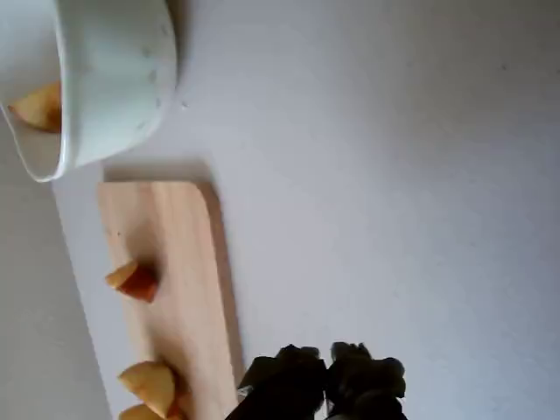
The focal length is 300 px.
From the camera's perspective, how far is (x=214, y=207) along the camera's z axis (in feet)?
0.646

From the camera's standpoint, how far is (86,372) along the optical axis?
0.453 meters

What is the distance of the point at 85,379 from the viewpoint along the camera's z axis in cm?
45.2

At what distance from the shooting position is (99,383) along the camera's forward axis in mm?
465
